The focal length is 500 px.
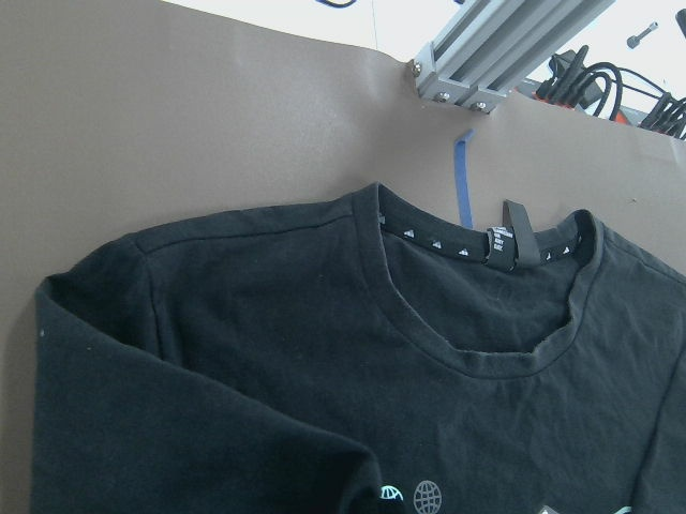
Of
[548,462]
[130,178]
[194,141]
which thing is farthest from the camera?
[548,462]

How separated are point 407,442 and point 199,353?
0.121 meters

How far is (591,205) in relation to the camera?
39.7cm

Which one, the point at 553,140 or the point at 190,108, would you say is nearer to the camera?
the point at 190,108

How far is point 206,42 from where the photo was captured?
296 mm

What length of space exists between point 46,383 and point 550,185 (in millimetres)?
350

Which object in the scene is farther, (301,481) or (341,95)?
(341,95)

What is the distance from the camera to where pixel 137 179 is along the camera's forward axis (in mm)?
255

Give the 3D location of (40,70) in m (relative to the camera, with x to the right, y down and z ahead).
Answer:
(-0.153, -0.096, 0.251)

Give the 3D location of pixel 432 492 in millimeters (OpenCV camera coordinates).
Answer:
(48, 125, 267)

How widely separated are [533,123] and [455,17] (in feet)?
0.403

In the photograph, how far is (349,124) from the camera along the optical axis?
1.054ft

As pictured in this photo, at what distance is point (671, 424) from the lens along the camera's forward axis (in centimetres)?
35.0

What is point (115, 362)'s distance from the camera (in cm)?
20.0

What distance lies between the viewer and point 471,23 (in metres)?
0.299

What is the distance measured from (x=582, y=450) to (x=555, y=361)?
0.187 ft

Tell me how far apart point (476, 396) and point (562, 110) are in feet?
0.855

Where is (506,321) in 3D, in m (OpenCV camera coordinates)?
(0.105, 0.040, 0.322)

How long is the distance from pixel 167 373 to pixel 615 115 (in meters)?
0.480

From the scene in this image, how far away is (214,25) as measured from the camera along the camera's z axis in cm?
30.2

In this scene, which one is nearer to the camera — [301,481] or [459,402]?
[301,481]

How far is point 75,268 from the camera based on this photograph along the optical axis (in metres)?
0.226

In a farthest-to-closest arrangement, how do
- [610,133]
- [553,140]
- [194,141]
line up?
[610,133]
[553,140]
[194,141]
